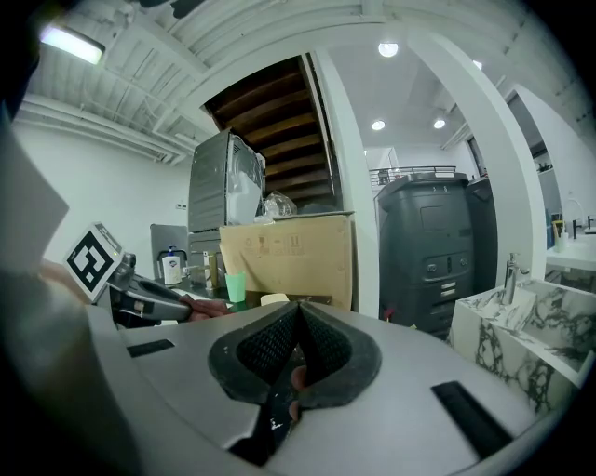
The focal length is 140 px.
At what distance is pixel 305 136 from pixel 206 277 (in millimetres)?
1945

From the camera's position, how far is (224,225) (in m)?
0.920

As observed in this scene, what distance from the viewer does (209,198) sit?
3.200ft

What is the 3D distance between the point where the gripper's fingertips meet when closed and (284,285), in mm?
402

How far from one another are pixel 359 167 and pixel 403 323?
2.887ft

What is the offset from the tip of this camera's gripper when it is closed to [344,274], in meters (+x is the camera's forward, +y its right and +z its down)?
(0.320, 0.152, 0.082)

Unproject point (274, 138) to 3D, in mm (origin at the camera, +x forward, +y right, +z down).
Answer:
(1707, -329, -1275)

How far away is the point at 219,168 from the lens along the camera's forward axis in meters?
0.956

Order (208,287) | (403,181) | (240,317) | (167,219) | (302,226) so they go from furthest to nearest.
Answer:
1. (167,219)
2. (403,181)
3. (208,287)
4. (302,226)
5. (240,317)

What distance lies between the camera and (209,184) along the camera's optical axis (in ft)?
3.210

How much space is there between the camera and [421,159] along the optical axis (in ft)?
14.436

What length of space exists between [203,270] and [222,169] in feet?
2.583

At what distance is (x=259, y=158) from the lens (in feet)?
4.466

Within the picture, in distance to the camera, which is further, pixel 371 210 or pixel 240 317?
pixel 371 210

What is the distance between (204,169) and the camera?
1.013m

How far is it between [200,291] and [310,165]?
1.998 meters

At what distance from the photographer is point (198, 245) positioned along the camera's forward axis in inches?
39.29

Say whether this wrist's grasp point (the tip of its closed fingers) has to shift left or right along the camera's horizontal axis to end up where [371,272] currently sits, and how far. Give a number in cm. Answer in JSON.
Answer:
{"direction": "right", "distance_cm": 32.9}

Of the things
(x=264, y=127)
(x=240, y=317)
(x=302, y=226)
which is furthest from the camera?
(x=264, y=127)

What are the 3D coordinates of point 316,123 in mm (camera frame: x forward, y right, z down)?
(1454, 214, -1325)

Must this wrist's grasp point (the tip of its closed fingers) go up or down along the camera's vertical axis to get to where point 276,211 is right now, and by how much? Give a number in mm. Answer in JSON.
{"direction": "up", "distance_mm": 149}

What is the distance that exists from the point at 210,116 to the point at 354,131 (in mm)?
1890

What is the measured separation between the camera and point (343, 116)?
24.86 inches

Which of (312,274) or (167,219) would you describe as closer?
(312,274)

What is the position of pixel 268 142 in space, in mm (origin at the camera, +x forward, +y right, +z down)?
(1772, -419, -1264)

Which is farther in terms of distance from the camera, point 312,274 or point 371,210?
point 371,210

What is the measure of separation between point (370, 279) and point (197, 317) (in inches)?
24.63
